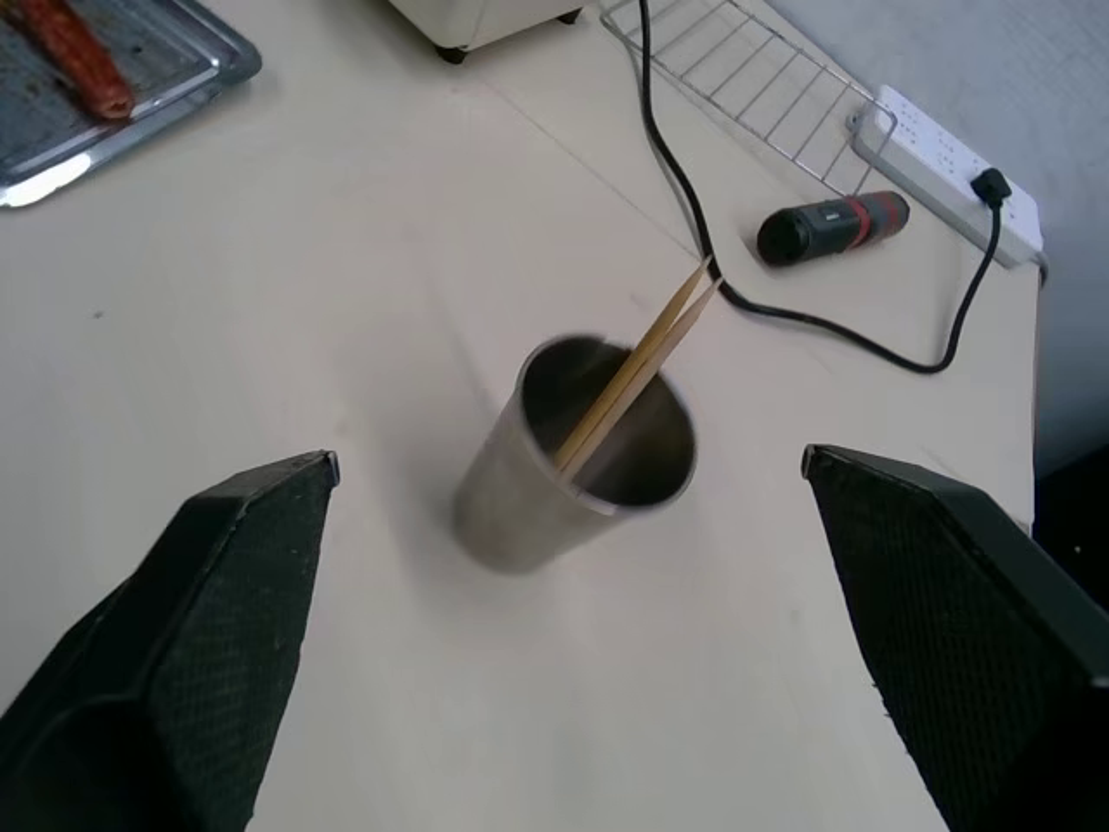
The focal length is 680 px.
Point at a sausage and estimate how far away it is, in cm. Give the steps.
Location: (97, 87)
Edge pixels: (61, 68), (96, 42)
Apparent span = √((96 − 61)² + (68 − 42)²) = 44 px
Real span ≈ 1.8 cm
Depth = focal length × real span / apparent span = 680 × 1.8 / 44 = 27.8 cm
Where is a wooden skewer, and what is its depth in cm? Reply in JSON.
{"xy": [636, 371], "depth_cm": 20.6}
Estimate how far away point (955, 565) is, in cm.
6.8
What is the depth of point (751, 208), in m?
0.463
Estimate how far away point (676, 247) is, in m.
0.412
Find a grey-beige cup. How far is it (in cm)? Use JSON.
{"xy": [517, 515], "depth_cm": 21.6}
